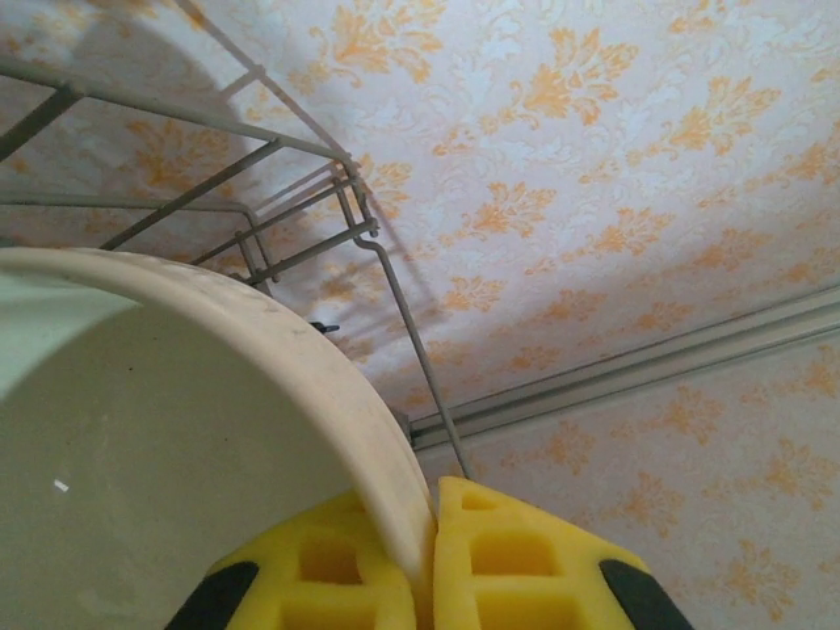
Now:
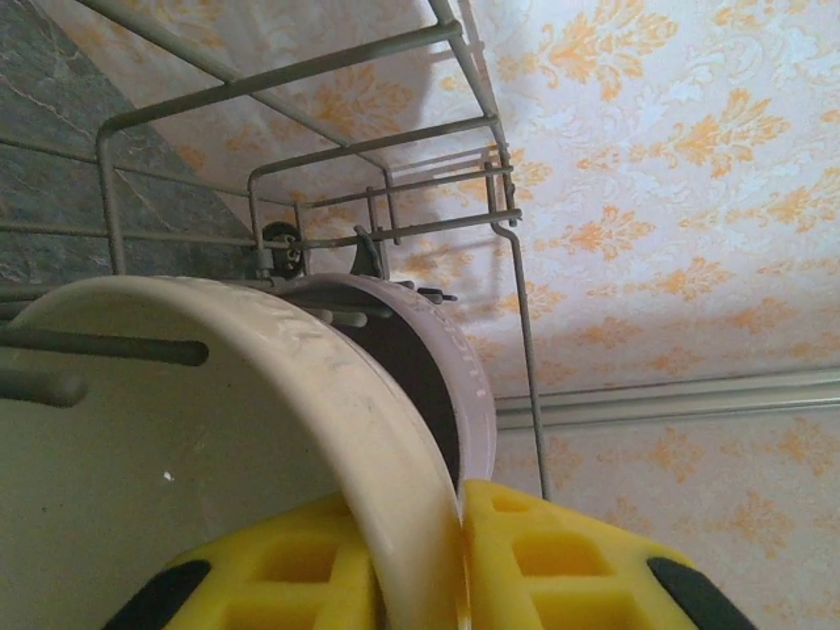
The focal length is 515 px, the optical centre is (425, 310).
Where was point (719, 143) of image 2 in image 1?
[571, 89]
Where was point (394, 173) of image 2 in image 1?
[258, 212]
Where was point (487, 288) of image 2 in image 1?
[419, 293]
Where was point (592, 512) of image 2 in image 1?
[615, 493]
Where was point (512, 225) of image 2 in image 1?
[374, 235]
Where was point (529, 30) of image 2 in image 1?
[298, 40]
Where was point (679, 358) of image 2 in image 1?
[665, 313]
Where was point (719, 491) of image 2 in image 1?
[747, 445]
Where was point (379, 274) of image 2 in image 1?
hidden
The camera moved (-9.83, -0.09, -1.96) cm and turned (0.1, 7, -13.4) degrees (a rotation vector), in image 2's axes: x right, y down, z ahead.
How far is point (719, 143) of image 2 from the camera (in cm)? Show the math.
Match in image 1: (571, 89)
Lens distortion: small
Without the rotation = (571, 89) rotated by (-0.1, -7, 13.4) degrees = (551, 128)
Shift in x = 551 - 719 = -168 px
Pixels from centre = 551 - 425 = 126 px
Depth = (focal length * move right - pixels from centre * move ahead) / shift = (515 * (-9.83) - 126 * (-1.96)) / (-168) = (-5062.45 - (-246.96)) / (-168) = -4815.49 / (-168) = 28.7 cm
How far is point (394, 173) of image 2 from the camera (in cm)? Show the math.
Match in image 1: (258, 212)
Lens distortion: small
Without the rotation = (258, 212) rotated by (-0.1, -7, 13.4) degrees = (215, 163)
Shift in x = 215 - 394 = -179 px
Pixels from centre = 215 - 425 = -210 px
Depth = (focal length * move right - pixels from centre * move ahead) / shift = (515 * (-9.83) - (-210) * (-1.96)) / (-179) = (-5062.45 - 411.6) / (-179) = -5474.05 / (-179) = 30.6 cm
